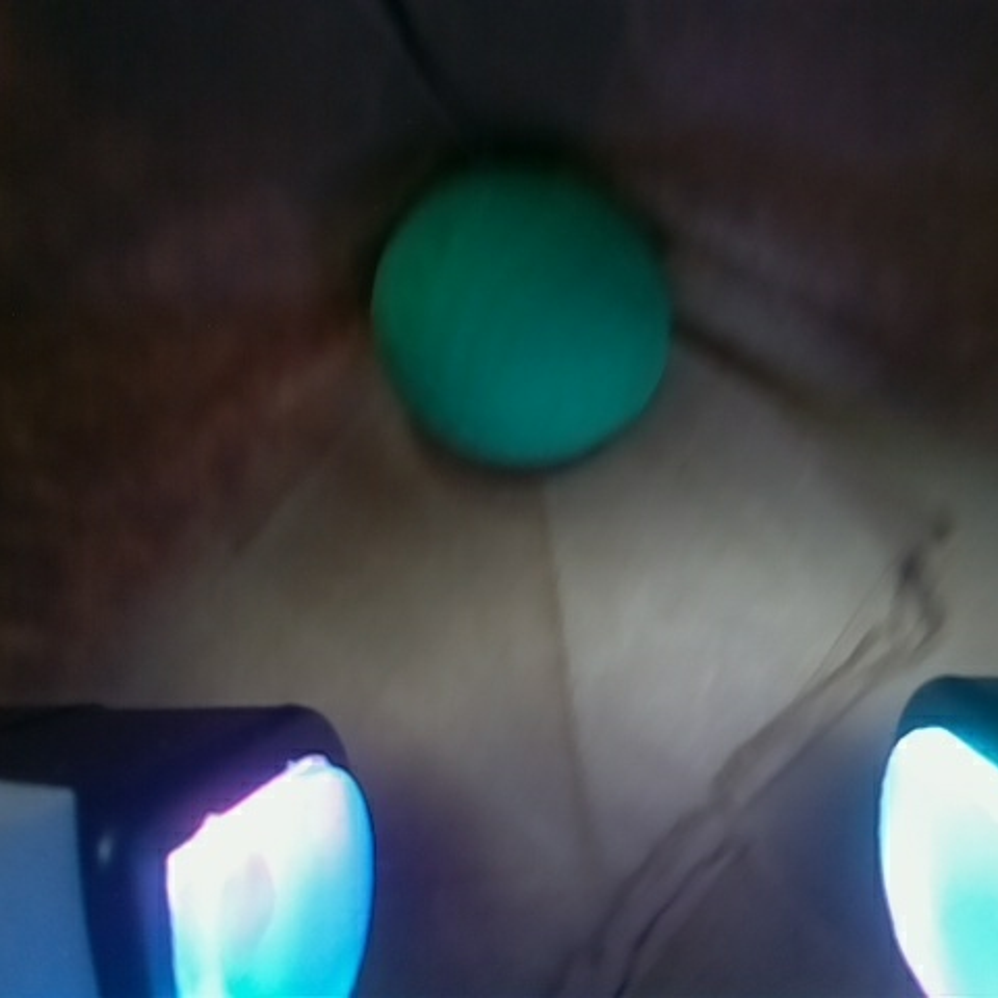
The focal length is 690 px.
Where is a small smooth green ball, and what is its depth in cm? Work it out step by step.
Location: (522, 314)
Opposite edges: (412, 206), (628, 422)
Size in the image = sqrt((628 - 412)^2 + (422 - 206)^2) = 305 px
Actual size ≈ 4.1 cm
Depth = focal length * actual size / size in the image = 690 * 4.1 / 305 = 9.3 cm
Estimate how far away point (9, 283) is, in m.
0.071
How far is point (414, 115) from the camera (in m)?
0.083
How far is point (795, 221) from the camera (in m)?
0.096
